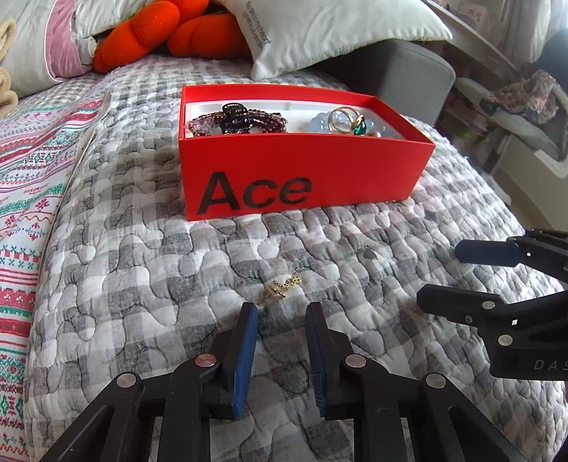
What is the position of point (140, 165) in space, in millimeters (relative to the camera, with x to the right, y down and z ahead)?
(-117, -60, 183)

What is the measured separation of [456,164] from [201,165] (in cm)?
33.1

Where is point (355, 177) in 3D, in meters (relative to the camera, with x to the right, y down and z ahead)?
(0.047, -0.042, 0.170)

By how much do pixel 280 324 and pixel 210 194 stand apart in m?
0.082

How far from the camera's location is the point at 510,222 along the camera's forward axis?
239 millimetres

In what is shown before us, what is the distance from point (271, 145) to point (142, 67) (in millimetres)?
544

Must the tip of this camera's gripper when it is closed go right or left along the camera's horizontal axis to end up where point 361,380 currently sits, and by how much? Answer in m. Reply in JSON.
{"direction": "right", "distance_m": 0.023}

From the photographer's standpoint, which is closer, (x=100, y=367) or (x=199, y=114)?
(x=100, y=367)

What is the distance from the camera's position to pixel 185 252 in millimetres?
139

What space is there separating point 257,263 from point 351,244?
0.063 metres

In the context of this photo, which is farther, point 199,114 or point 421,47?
point 421,47

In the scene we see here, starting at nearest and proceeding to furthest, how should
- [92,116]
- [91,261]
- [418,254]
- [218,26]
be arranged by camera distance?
[91,261], [418,254], [92,116], [218,26]

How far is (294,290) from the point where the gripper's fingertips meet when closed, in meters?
0.011

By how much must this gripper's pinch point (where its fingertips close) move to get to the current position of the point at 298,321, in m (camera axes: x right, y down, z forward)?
(0.006, 0.005, -0.007)

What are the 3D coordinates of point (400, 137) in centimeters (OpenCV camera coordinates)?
(9.7, -8.6, 19.4)

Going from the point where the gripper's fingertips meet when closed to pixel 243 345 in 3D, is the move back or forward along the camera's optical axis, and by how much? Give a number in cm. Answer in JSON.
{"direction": "back", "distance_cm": 4.5}

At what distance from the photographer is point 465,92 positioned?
0.702 metres

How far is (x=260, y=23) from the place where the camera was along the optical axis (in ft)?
1.131

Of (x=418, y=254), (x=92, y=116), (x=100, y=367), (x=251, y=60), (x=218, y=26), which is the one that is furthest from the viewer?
(x=251, y=60)

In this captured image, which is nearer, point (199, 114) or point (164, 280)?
point (164, 280)

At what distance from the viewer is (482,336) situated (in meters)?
0.094

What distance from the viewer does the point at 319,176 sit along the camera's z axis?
160 millimetres

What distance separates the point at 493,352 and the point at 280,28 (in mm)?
487

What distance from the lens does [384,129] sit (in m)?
0.198

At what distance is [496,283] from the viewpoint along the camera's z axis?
0.162 metres

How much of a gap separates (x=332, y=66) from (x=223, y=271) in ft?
1.776

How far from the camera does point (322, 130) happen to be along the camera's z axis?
6.89 inches
